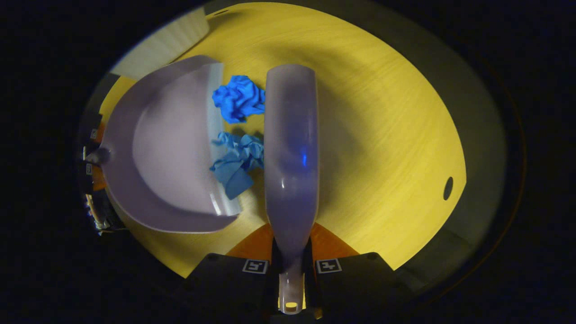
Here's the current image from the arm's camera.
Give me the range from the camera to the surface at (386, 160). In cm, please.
14.5 centimeters.
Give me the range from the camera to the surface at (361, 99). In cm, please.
14.0 centimeters.
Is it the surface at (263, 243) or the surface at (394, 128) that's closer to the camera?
The surface at (263, 243).
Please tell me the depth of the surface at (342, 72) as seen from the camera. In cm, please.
13.7 centimeters.
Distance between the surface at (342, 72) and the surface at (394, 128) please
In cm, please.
10.4 centimeters.
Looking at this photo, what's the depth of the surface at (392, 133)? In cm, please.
14.2 centimeters.
